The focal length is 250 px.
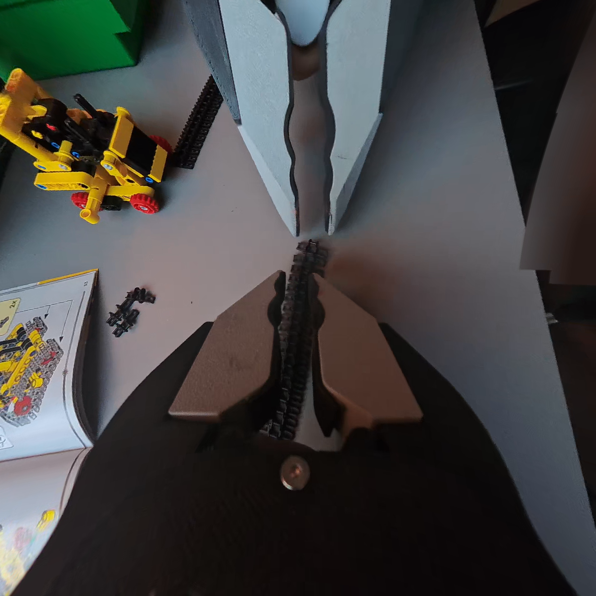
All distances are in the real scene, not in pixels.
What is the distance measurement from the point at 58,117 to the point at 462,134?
249mm

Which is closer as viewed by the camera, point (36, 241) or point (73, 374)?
point (73, 374)

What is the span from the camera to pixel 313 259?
0.530ft

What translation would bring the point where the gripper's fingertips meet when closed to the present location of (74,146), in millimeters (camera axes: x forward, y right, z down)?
(1, -137, -77)

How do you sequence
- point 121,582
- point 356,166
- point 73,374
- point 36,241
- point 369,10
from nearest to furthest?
point 121,582 → point 369,10 → point 356,166 → point 73,374 → point 36,241

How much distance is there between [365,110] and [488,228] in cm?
10.4

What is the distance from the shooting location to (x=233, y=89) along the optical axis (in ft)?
0.362

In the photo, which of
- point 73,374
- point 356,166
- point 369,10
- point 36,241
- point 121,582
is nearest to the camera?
point 121,582

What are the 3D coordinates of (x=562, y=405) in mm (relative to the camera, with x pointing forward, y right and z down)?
(129, 136, 56)

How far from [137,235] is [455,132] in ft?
0.779

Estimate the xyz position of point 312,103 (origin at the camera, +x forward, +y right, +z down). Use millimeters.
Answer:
(192, 11, -149)

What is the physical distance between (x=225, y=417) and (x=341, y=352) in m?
0.040

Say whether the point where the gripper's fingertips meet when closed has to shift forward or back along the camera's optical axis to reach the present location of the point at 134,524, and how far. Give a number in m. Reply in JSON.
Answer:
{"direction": "back", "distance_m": 0.109}

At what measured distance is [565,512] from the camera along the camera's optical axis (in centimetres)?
11.9

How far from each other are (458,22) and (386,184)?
0.148m

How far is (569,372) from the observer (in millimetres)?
166

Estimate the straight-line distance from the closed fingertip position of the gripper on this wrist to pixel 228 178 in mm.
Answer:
97

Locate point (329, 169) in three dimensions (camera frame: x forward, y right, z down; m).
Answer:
(0.134, 0.017, -0.069)

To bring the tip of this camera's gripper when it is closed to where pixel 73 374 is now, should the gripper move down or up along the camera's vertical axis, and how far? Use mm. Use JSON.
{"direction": "down", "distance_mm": 61}

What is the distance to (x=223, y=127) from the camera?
0.650 ft

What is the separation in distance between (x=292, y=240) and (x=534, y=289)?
14.6 centimetres

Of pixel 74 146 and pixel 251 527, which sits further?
pixel 74 146

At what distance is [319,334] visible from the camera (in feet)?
0.299

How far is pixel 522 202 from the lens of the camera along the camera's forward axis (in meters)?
0.174

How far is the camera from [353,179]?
137 millimetres

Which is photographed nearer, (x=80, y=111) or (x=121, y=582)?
(x=121, y=582)

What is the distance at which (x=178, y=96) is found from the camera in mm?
211
